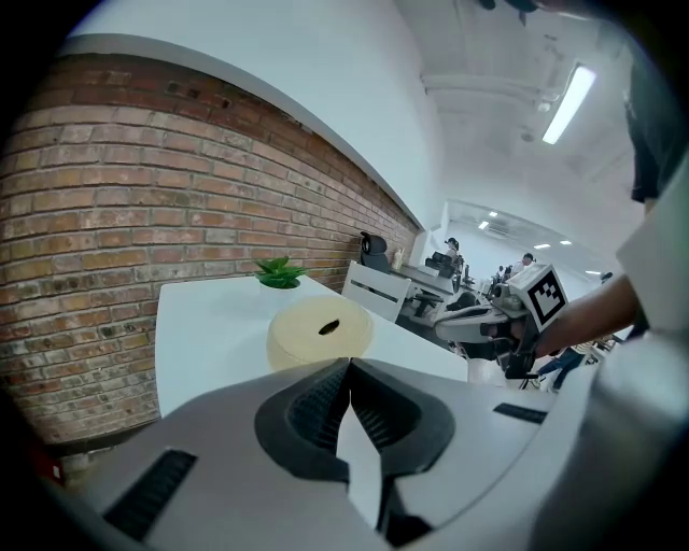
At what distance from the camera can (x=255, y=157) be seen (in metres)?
0.49

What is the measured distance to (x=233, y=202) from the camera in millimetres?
498

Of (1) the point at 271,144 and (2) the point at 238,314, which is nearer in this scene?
(2) the point at 238,314

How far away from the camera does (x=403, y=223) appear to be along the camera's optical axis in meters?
1.98

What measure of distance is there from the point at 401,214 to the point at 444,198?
56.84 inches

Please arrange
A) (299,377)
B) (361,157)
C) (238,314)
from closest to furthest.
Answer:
(299,377) < (238,314) < (361,157)

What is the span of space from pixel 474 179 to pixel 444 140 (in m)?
0.86

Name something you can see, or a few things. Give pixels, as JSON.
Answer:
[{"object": "ceiling strip light", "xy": [567, 101]}]

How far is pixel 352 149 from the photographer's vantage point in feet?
2.31

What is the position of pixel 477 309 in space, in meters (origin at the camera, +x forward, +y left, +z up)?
(0.227, -0.216, -0.053)

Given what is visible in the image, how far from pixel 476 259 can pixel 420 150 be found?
399.6 centimetres

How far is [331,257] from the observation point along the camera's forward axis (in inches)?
42.14

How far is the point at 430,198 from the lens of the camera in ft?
7.27

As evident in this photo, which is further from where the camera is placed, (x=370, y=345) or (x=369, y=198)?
(x=369, y=198)

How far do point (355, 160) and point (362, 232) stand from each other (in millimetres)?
477

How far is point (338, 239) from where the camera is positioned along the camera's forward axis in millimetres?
1070

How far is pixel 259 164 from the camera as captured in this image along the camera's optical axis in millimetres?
517

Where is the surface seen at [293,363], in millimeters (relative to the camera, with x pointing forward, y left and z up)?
(208, 77, -121)
